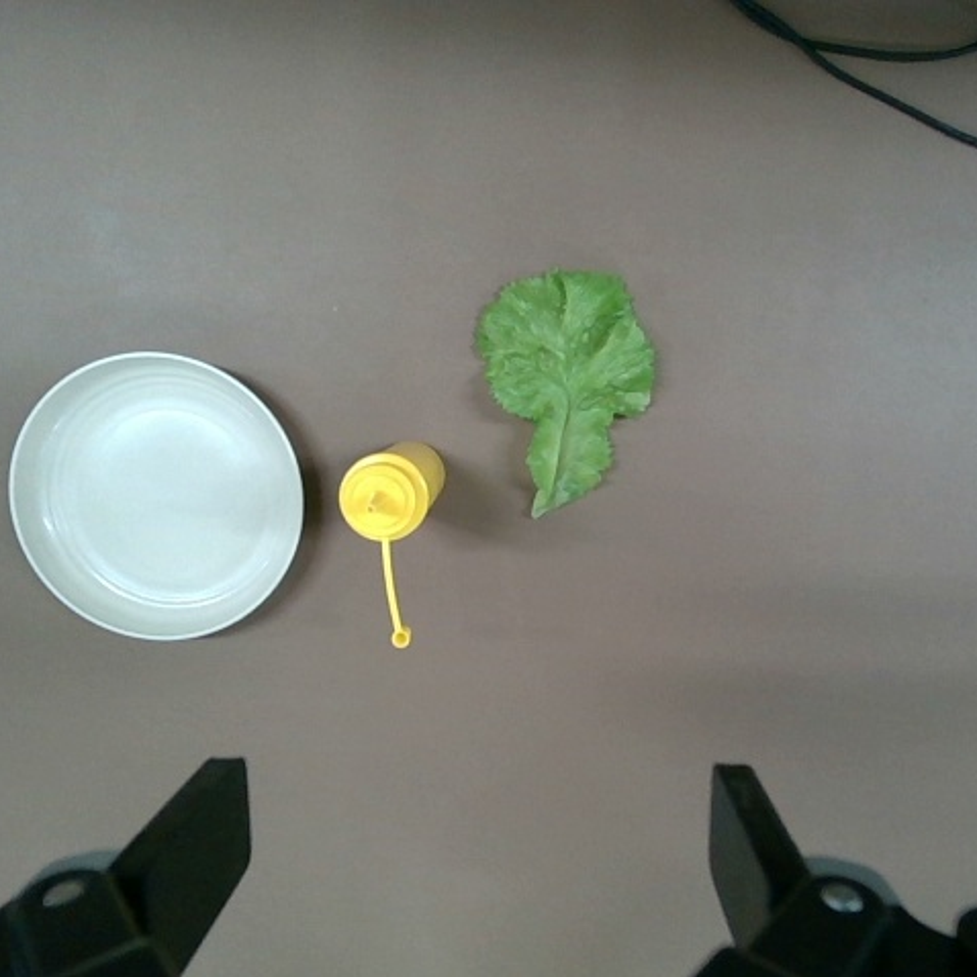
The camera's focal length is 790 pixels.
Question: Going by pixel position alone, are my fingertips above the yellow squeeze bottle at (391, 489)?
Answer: Nope.

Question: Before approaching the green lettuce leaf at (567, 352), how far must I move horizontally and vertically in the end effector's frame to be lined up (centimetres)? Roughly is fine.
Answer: Right by 3cm and up by 11cm.

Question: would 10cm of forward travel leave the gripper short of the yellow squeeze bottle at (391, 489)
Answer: Yep.

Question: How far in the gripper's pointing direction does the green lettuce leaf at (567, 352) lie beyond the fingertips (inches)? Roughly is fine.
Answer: Approximately 15in.

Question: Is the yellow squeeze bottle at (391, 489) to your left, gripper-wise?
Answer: Yep.

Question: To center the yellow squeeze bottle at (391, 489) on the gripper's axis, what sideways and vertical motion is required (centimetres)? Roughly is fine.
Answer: Left by 6cm and up by 3cm.

